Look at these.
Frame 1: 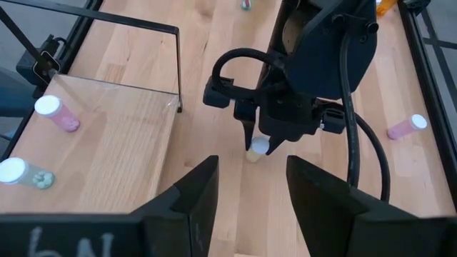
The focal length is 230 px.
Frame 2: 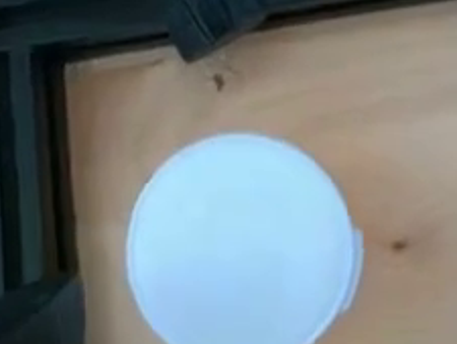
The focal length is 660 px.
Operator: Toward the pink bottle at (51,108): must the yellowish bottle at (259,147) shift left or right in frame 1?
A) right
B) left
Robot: B) left
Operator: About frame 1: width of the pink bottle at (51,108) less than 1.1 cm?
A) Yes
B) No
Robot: B) No
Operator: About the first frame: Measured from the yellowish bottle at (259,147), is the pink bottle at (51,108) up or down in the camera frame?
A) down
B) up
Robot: B) up
